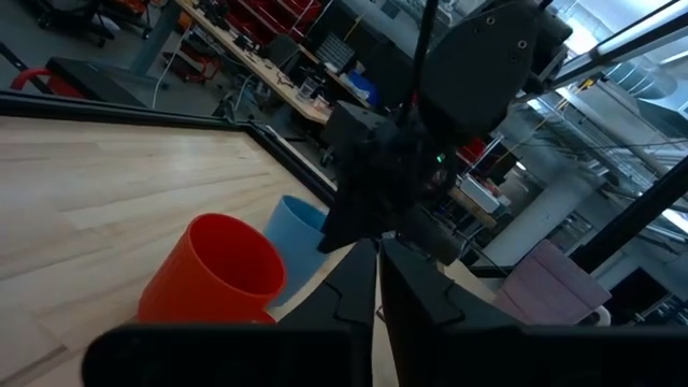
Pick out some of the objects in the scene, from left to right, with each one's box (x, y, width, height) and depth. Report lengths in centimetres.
wooden desk: [0, 116, 396, 271], 31.9 cm
red cup: [138, 214, 148, 110], 30.6 cm
wooden desk: [175, 0, 155, 125], 223.6 cm
light blue cup: [263, 196, 65, 110], 33.0 cm
clear drinking glass: [297, 77, 21, 25], 230.6 cm
wooden desk: [448, 187, 50, 42], 240.5 cm

